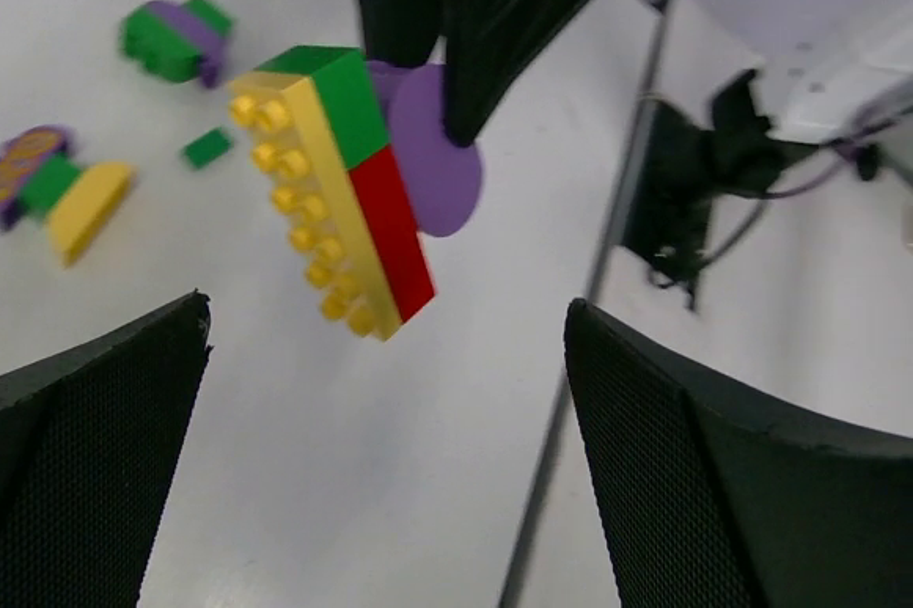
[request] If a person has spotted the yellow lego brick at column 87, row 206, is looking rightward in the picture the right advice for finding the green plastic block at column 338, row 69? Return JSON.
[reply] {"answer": "yes"}
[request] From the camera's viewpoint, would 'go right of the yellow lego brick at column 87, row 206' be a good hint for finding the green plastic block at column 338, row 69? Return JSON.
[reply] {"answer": "yes"}
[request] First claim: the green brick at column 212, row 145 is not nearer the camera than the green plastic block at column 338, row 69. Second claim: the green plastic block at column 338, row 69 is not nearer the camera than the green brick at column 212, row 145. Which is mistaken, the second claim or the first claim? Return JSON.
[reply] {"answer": "the second claim"}
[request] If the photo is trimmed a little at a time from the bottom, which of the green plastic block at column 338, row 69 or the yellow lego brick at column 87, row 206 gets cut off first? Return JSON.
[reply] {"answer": "the yellow lego brick"}
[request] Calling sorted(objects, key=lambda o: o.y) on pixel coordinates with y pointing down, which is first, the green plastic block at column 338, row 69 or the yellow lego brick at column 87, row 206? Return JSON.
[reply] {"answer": "the green plastic block"}
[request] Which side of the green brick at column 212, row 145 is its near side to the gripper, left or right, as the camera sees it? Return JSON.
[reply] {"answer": "right"}
